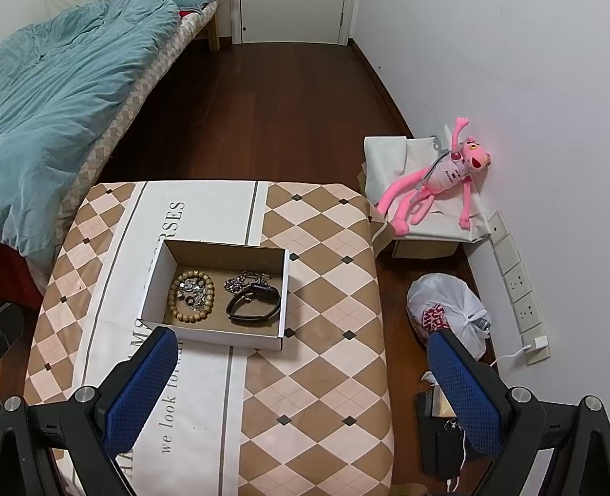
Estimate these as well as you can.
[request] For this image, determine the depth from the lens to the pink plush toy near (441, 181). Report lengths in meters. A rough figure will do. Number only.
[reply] 0.85
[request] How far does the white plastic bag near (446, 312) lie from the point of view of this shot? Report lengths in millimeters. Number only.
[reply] 723
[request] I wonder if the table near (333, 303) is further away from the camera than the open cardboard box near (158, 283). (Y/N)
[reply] Y
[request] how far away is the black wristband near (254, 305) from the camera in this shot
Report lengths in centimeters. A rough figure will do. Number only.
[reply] 42
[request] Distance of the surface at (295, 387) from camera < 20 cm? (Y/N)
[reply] N
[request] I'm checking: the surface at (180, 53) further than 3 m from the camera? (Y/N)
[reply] N
